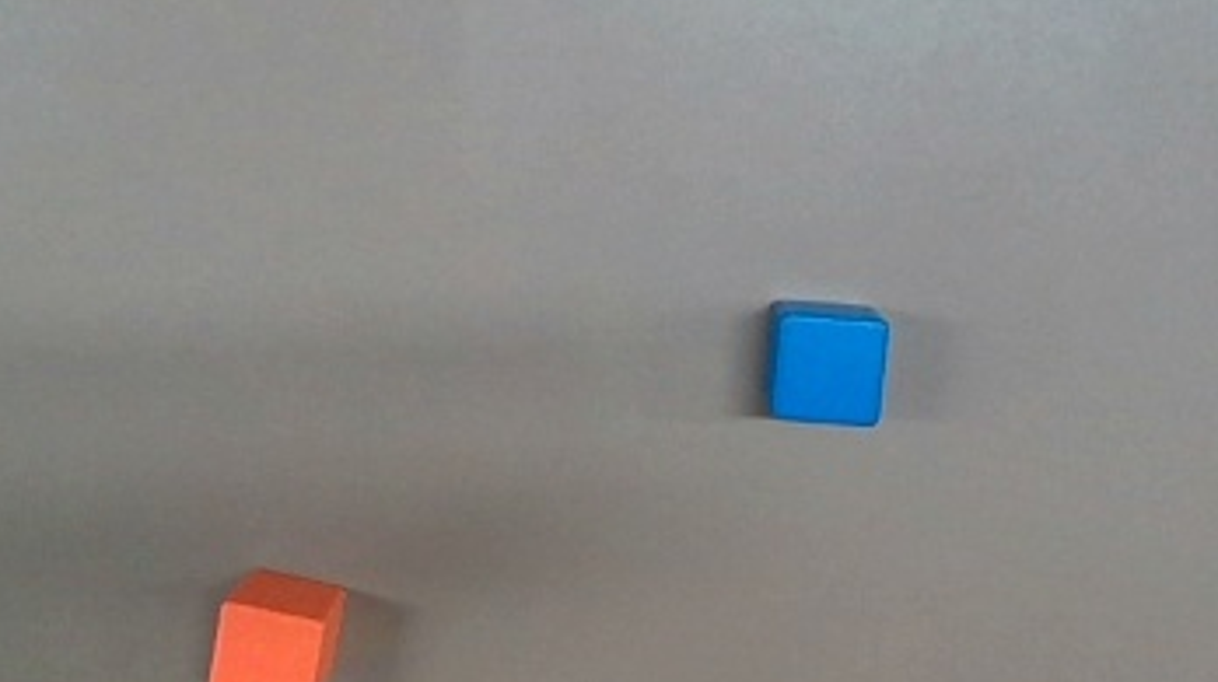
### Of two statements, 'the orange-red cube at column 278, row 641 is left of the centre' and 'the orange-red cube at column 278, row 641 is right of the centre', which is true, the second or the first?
the first

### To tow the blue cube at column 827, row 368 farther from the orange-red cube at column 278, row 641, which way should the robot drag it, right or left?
right

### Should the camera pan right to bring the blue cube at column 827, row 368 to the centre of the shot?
yes

